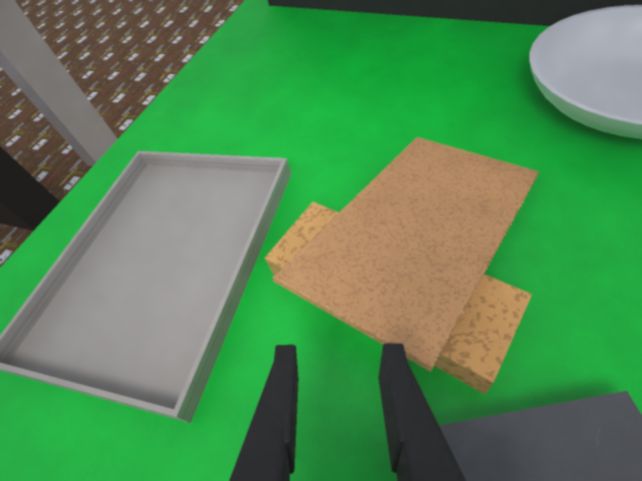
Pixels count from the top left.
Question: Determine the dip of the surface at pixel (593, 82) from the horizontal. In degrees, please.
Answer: About 0 degrees.

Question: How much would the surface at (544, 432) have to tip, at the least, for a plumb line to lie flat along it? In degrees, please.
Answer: About 90 degrees.

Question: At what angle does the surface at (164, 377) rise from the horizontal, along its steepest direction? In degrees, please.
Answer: About 0 degrees.

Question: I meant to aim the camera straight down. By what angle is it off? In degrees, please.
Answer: About 37 degrees.

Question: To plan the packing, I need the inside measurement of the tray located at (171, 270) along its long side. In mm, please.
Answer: About 150 mm.

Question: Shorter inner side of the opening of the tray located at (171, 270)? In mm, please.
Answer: About 110 mm.

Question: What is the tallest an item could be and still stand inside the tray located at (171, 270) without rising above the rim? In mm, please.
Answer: About 11 mm.

